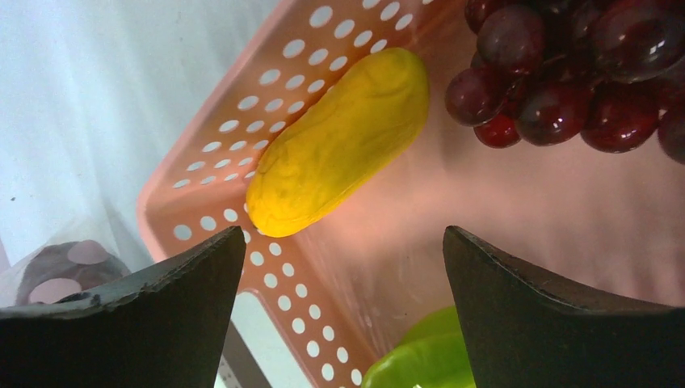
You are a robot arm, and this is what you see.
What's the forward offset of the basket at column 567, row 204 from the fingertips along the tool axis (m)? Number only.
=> 0.011
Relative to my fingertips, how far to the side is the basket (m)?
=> 0.098 right
